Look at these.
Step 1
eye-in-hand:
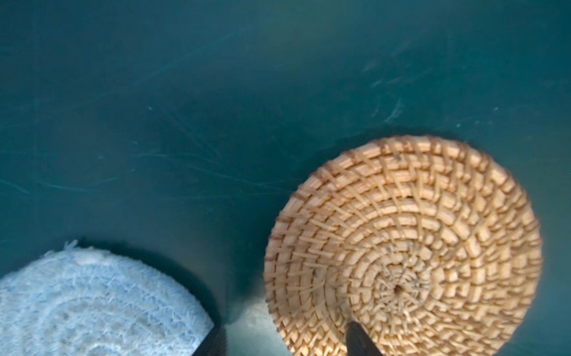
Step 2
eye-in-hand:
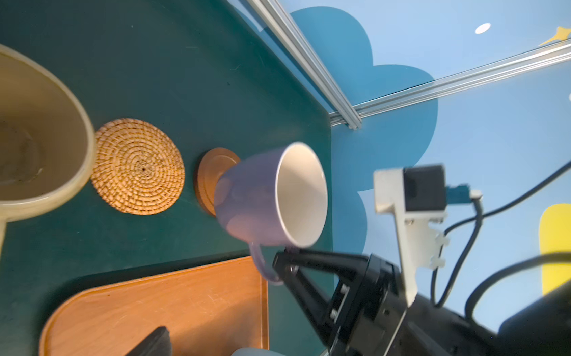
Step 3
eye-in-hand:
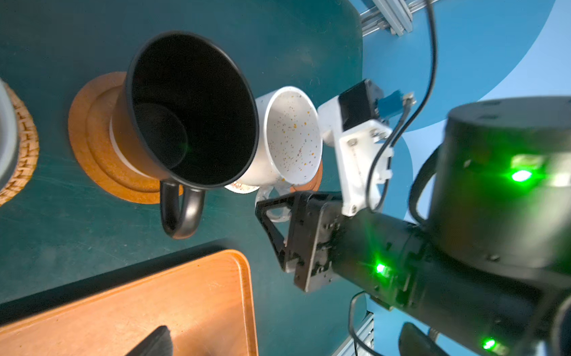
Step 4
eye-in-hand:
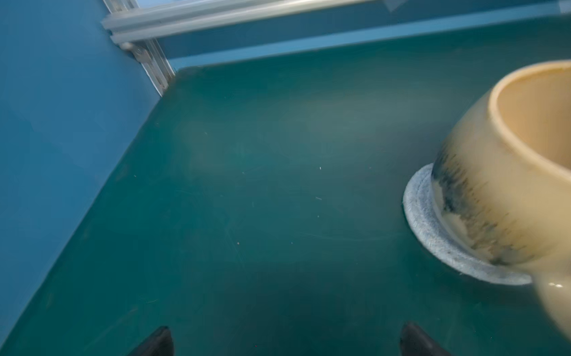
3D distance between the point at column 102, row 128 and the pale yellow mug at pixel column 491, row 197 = 41.3 cm
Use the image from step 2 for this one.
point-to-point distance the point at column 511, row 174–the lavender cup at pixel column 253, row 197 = 71.2 cm
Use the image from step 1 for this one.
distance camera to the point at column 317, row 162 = 8.4 cm
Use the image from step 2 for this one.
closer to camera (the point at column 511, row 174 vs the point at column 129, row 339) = the point at column 129, row 339
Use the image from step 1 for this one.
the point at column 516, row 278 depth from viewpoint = 8.1 cm
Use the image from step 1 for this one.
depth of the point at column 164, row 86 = 8.3 cm
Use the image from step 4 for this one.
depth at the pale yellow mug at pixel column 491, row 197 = 10.6 cm
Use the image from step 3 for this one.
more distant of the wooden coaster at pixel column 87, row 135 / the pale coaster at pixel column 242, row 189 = the pale coaster
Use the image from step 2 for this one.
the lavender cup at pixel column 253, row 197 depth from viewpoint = 18.4 cm
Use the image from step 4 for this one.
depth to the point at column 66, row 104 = 28.0 cm
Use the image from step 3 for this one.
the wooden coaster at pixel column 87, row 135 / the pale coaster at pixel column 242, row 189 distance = 15.6 cm
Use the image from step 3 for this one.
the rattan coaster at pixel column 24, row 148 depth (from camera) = 16.0 cm
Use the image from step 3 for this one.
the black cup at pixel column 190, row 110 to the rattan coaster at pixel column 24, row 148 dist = 11.6 cm
